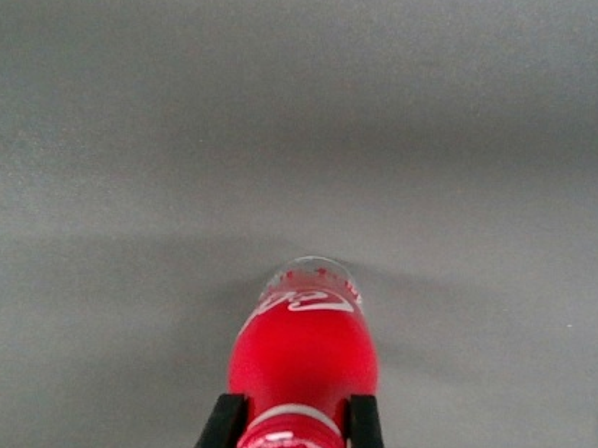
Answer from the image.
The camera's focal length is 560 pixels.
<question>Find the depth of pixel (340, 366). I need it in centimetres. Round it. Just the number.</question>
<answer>15</answer>
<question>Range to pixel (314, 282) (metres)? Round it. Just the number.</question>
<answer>0.21</answer>
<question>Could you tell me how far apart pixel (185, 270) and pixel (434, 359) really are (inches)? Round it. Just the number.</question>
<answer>5</answer>
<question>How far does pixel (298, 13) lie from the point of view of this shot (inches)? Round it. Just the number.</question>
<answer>11</answer>
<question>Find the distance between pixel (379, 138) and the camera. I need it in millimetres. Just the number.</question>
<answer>279</answer>
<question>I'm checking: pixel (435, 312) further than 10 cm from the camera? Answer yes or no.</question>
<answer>Yes.</answer>
